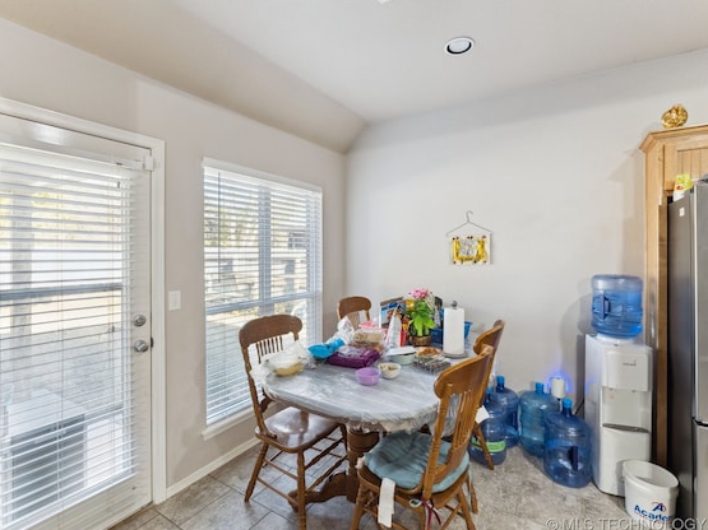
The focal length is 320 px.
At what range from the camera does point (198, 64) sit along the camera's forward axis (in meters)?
2.02

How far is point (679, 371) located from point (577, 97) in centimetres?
196

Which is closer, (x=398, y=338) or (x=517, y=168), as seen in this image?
(x=398, y=338)

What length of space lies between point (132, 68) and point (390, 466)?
2.47 metres

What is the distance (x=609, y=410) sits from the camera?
1.91 meters

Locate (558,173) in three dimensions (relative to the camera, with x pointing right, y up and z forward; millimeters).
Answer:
(1580, 703, 2424)

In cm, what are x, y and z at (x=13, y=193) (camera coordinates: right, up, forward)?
(-150, 32, 153)

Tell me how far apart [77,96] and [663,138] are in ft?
10.7

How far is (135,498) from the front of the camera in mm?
1913

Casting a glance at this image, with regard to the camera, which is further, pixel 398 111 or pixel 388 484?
pixel 398 111

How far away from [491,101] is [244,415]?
3205 mm

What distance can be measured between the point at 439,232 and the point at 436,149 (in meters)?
0.76

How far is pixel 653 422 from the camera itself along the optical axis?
1900 mm

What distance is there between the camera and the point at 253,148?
2565 mm

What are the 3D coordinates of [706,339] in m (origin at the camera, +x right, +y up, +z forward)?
(1.65, -0.35, 1.43)

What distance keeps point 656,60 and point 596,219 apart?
1.10 meters

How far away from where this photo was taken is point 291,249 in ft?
9.70

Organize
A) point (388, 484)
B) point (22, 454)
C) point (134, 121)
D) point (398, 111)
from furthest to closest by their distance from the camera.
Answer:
point (398, 111) > point (134, 121) > point (22, 454) > point (388, 484)

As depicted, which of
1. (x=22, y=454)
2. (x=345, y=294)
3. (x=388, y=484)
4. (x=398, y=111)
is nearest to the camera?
(x=388, y=484)

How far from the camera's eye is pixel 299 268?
3.05m

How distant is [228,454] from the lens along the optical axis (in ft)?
7.83

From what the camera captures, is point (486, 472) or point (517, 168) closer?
point (486, 472)

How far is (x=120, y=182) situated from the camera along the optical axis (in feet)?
6.12
